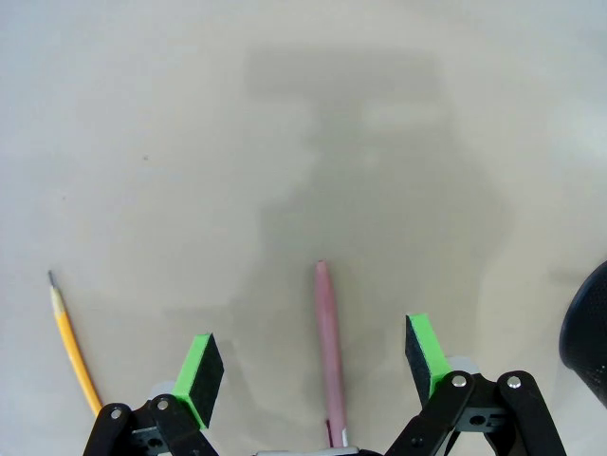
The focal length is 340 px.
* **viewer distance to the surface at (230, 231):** 15.0 centimeters
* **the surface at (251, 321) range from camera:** 16.2 centimeters
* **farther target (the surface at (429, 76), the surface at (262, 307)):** The surface at (262, 307)
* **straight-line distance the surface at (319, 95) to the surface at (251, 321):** 10.8 centimeters
